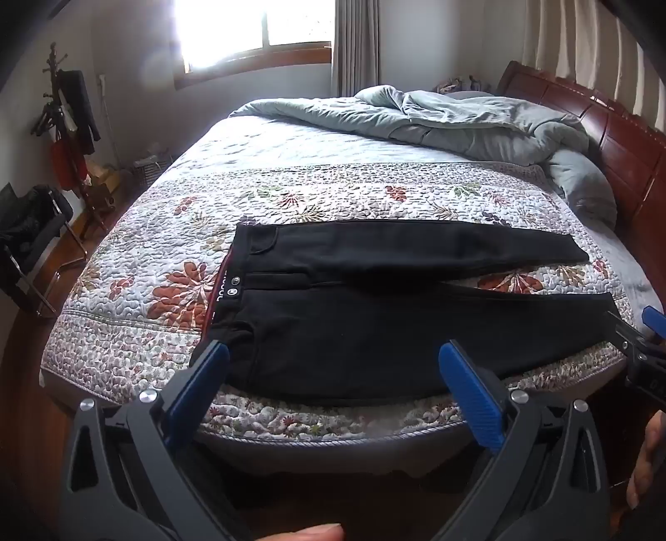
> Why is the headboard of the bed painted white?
The headboard isn't white; it is a dark reddish-brown.
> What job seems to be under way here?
Folding a pair of trousers
> I need to know which of the crumpled grey-green duvet at x=458, y=121 and the surface at x=416, y=366 is farther from the camera. Tell me briefly.
Farther: the crumpled grey-green duvet at x=458, y=121
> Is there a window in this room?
Yes, there is a bright window on the far wall.
> Which is more close to camera, the quilted bedspread at x=137, y=333 or the surface at x=508, y=251? Answer in a sentence.
The quilted bedspread at x=137, y=333 sits closer.
